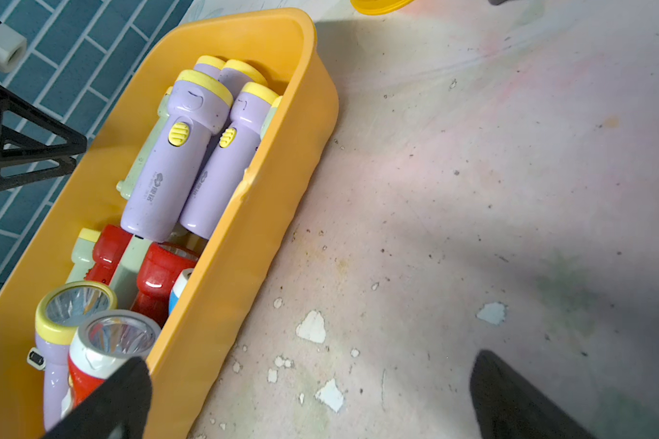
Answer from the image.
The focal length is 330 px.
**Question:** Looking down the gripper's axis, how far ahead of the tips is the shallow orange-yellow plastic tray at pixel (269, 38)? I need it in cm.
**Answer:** Ignoring sideways offset, the shallow orange-yellow plastic tray is ahead of the fingertips along the gripper's axis by 21.7 cm.

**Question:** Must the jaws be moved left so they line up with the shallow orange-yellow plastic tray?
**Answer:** yep

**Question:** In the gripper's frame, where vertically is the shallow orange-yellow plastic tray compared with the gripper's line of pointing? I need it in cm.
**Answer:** Relative to where the jaws point in the wrist view, the shallow orange-yellow plastic tray is 6.6 cm up.

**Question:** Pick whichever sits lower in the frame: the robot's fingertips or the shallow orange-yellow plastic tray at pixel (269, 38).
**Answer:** In the frame, the robot's fingertips appear lower than the shallow orange-yellow plastic tray at pixel (269, 38).

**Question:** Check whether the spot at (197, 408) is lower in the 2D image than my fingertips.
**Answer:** Yep.

